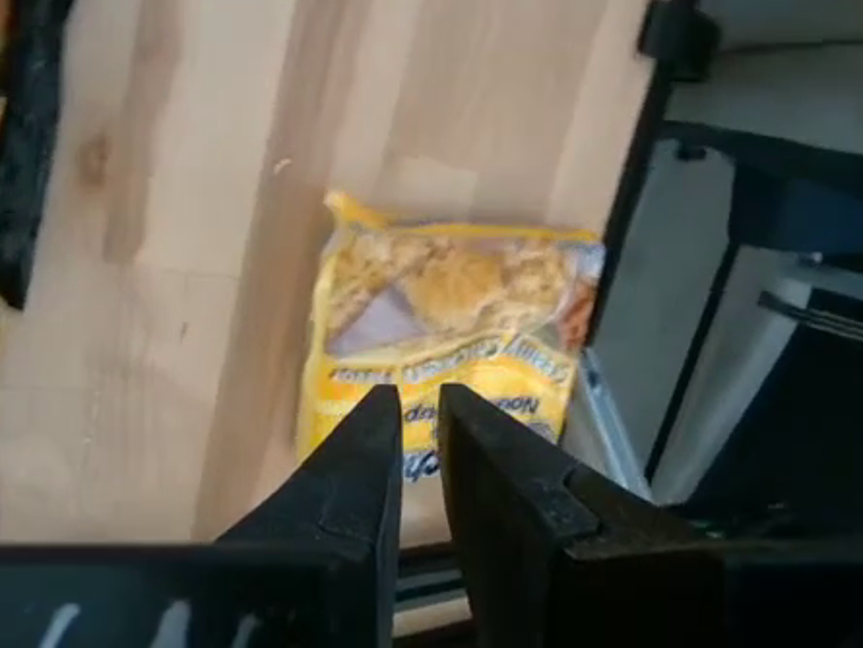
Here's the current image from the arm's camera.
left/right distance from the fingertips to the yellow Maruchan noodle packet near (454, 301)
Give it in mm.

23mm to the right

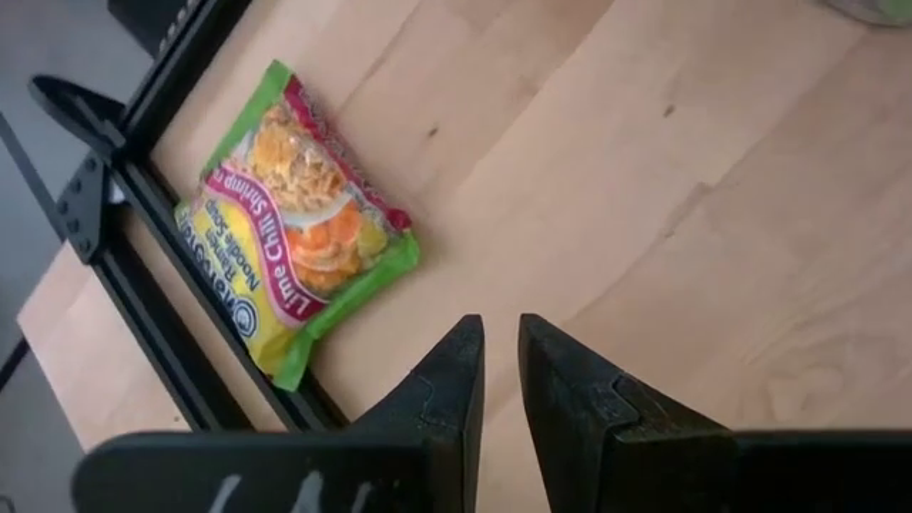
left/right distance from the fingertips to the packet
Give it in mm.

88mm to the left

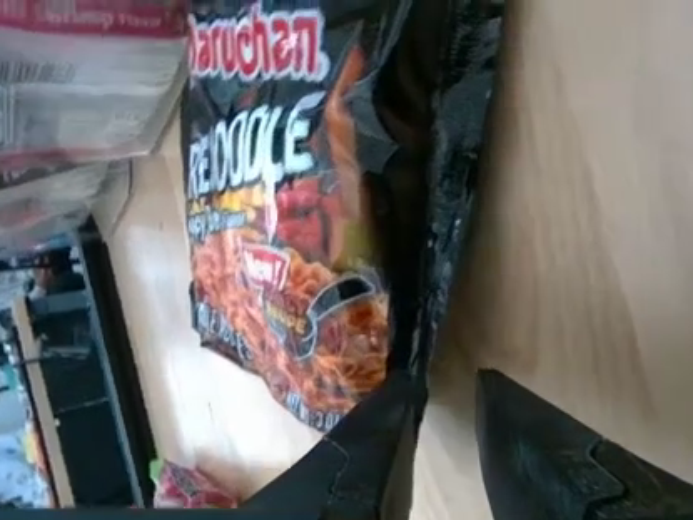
left/right distance from the fingertips to the dark brown-black Maruchan packet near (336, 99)
Give it in mm.

24mm to the left

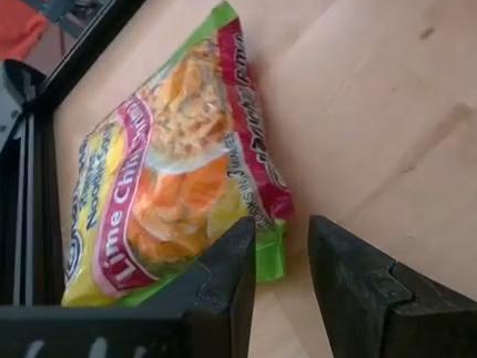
left/right distance from the fingertips to the packet
Give it in mm.

35mm to the left

